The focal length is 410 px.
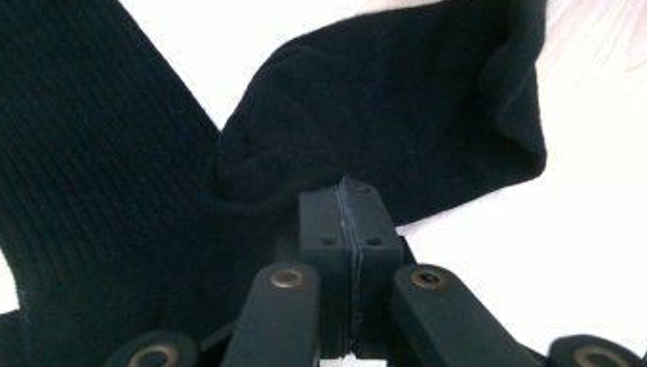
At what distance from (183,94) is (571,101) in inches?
6.18

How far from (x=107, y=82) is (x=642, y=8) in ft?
0.745

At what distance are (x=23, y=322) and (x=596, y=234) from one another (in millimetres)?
202

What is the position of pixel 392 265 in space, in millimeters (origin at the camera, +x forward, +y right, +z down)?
(79, 13, 15)

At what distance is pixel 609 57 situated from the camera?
0.187m

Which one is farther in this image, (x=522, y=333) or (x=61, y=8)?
(x=522, y=333)

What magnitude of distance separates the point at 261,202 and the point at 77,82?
0.076 m

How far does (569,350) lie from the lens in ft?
0.191

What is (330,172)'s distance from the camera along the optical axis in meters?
0.123

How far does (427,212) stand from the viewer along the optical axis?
0.148 m

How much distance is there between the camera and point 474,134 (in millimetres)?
152

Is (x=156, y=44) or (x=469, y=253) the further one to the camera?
(x=469, y=253)

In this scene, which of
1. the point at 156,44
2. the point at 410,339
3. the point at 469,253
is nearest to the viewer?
the point at 410,339

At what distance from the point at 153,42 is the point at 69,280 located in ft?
0.271

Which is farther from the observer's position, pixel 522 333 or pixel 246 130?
pixel 522 333

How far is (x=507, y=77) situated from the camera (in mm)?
148

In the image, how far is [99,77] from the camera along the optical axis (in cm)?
13.3

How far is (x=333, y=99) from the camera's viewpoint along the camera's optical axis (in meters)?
0.135

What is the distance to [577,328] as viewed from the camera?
0.168 meters

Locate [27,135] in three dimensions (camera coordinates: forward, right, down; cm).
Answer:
(12.5, -9.5, -1.5)

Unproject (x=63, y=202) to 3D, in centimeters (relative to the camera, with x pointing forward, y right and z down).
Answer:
(12.5, -8.3, 0.6)

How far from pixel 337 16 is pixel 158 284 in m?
0.115

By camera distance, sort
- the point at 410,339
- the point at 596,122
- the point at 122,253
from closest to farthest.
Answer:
the point at 410,339 → the point at 122,253 → the point at 596,122
